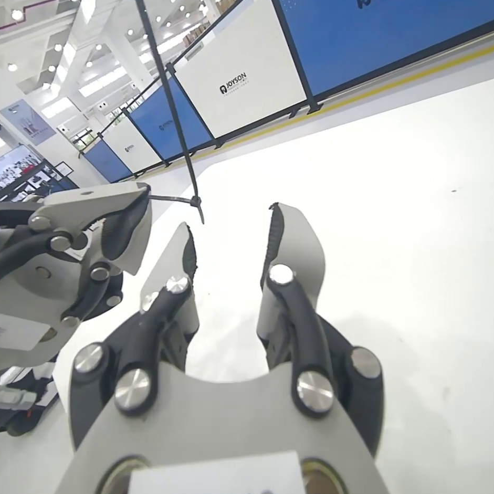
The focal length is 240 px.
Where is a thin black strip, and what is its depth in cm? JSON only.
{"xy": [285, 28], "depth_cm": 196.5}
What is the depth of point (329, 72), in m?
2.038
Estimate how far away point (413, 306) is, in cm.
17.6
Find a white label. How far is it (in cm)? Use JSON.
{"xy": [264, 486], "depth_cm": 4.2}
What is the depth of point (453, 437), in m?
0.123
